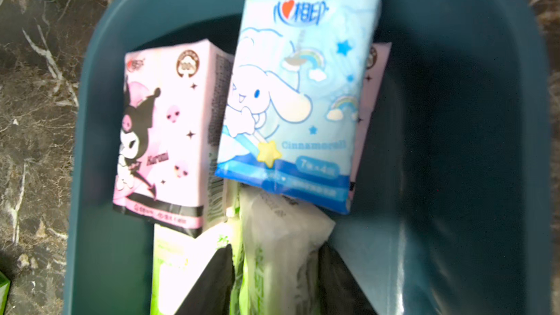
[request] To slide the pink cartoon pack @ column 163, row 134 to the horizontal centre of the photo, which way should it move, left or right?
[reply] right
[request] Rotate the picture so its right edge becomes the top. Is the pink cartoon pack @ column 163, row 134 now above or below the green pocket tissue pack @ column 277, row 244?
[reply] below
